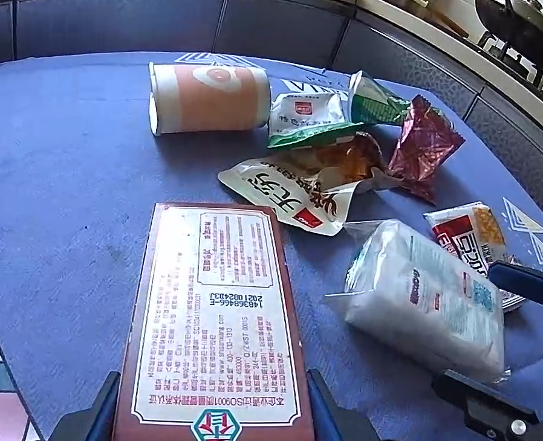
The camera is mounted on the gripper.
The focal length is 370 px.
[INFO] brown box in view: Yes
